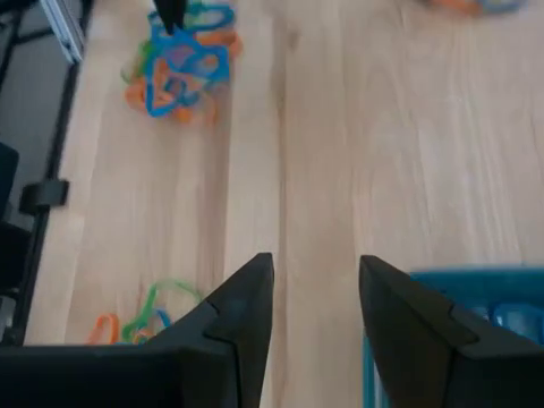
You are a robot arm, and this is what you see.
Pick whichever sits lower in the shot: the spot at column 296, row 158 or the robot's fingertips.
the robot's fingertips
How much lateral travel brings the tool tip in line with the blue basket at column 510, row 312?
10.9 centimeters right
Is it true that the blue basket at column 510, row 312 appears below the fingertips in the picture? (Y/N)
Y
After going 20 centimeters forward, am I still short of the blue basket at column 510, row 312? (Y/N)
N
